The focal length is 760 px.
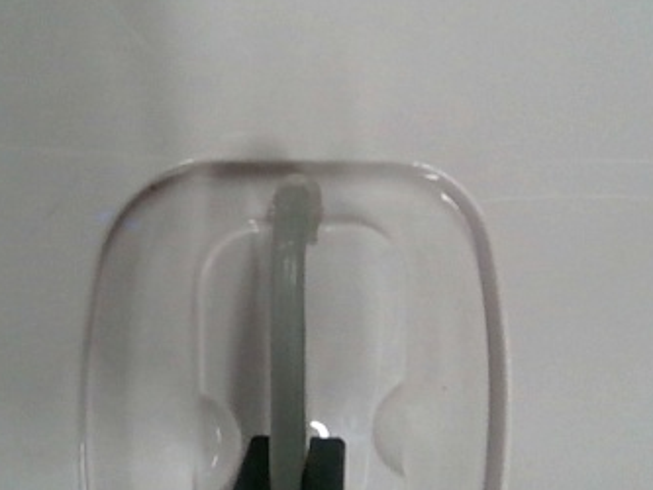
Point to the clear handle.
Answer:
[291,310]

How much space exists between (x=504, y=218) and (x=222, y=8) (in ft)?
0.25

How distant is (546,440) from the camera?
179 millimetres

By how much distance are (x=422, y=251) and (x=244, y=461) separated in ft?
0.19

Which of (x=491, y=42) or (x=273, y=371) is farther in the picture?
(x=491, y=42)

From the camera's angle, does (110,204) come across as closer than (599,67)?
Yes

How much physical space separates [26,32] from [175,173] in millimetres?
41

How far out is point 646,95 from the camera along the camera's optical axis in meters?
0.18

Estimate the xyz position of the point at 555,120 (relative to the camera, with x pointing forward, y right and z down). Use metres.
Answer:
(0.174, 0.053, -0.029)

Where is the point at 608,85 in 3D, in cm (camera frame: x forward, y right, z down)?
(17.8, 6.7, -3.8)

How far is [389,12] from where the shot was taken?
0.16 metres

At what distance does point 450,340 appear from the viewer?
17.4cm

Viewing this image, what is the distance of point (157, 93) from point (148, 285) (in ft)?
0.13

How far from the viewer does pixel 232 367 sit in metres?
0.16

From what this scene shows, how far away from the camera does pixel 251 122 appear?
6.25 inches

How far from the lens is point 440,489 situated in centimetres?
17.6

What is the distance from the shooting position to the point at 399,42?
16.4 centimetres
